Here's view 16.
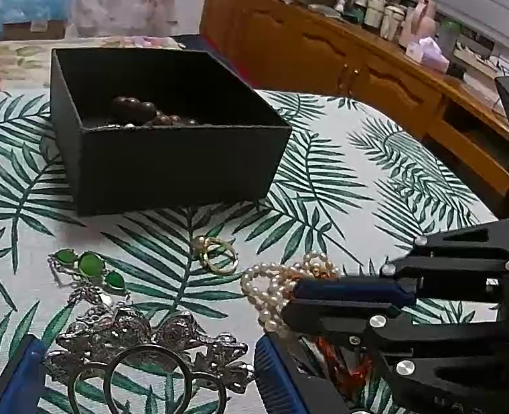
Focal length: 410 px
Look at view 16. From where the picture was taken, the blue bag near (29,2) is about 1.57 m away.
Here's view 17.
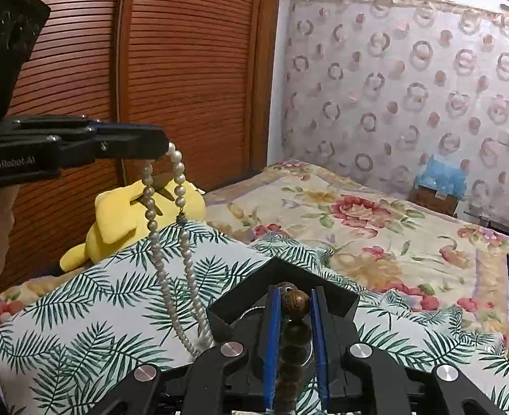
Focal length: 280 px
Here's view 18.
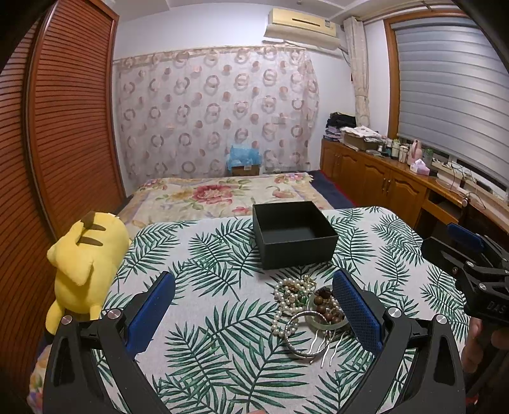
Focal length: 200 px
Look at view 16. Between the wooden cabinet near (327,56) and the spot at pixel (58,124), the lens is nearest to the spot at pixel (58,124).
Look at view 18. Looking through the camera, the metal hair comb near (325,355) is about 0.18 m away.
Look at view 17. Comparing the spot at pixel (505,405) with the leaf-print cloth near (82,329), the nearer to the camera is the spot at pixel (505,405).
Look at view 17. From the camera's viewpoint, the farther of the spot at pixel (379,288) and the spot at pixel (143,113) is the spot at pixel (143,113).
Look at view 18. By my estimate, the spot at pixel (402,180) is 1.14 m from the camera.
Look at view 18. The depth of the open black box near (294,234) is 0.40 m.
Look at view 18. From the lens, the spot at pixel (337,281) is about 0.10 m away.
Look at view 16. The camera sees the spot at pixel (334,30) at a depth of 1.55 m.
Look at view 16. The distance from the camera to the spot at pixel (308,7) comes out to 1.67 m.
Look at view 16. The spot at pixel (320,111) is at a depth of 0.45 m.
